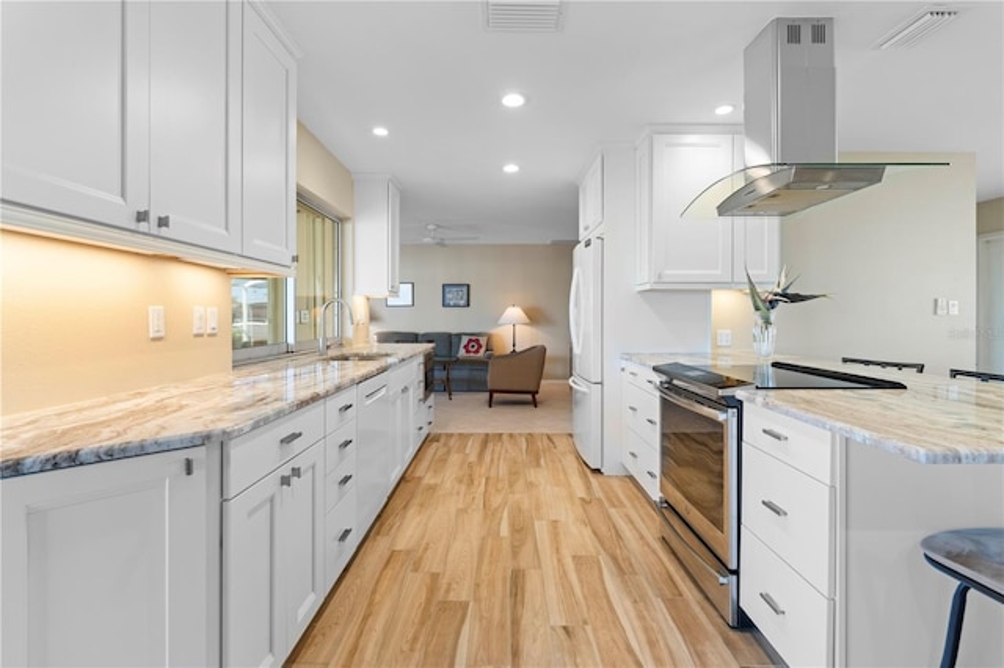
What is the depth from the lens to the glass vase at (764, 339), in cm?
272.7
